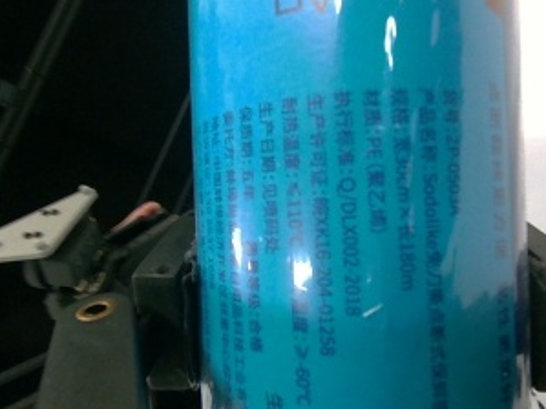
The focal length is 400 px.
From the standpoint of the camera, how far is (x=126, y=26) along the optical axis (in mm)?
1147

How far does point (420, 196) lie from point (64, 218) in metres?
0.287

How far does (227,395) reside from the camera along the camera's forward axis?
6.7 centimetres

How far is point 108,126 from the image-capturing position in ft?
3.765

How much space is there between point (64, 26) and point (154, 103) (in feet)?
0.913

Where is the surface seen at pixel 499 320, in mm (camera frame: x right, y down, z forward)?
(35, 18, 58)

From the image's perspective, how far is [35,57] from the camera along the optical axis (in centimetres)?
105.9

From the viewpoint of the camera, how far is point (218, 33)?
64 millimetres

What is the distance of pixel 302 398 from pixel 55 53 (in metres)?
1.233

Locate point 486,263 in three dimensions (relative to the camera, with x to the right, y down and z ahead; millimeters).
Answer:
(32, 9, 57)

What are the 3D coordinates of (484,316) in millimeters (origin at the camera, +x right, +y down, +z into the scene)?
(32, 17, 57)

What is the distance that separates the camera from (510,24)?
0.198ft

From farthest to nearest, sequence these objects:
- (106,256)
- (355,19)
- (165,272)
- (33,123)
1. (33,123)
2. (106,256)
3. (165,272)
4. (355,19)

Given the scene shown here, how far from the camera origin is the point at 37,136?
107.0 cm

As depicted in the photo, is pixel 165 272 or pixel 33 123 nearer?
pixel 165 272

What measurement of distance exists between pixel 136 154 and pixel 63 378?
119.6 centimetres

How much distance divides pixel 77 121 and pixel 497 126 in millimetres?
1208

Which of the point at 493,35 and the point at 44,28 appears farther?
the point at 44,28

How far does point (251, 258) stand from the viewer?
0.203 ft

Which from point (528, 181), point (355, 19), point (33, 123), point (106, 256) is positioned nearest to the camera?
point (355, 19)

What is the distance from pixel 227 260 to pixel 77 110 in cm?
119.1

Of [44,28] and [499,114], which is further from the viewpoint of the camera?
[44,28]

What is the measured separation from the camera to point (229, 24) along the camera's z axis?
62mm
